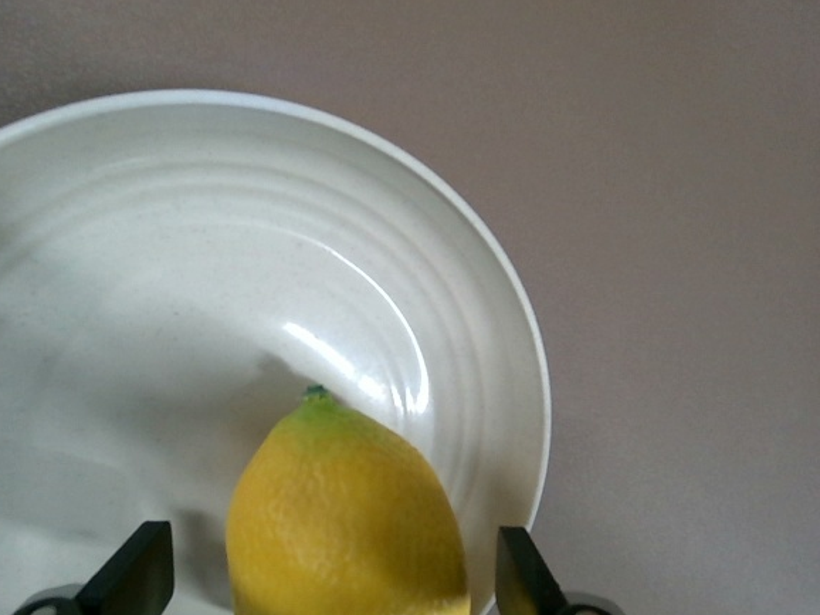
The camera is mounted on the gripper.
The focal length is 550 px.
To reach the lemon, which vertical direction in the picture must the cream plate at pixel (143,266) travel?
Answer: down
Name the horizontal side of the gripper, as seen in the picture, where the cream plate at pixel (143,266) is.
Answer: left
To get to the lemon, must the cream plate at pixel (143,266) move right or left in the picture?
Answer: right
